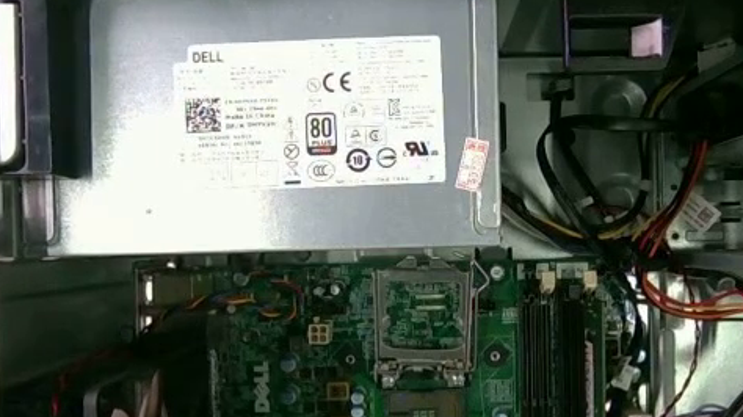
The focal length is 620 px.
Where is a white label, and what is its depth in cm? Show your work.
Position in the image: (314, 113)
Edge pixels: (172, 118), (442, 109)
Apparent size = √((442 - 172)² + (118 - 109)²) = 270 px
True size ≈ 7.8 cm
Depth = focal length × true size / apparent size = 620 × 7.8 / 270 = 17.9 cm
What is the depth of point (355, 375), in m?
0.32
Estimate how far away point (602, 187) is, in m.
0.33
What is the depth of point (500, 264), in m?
0.32
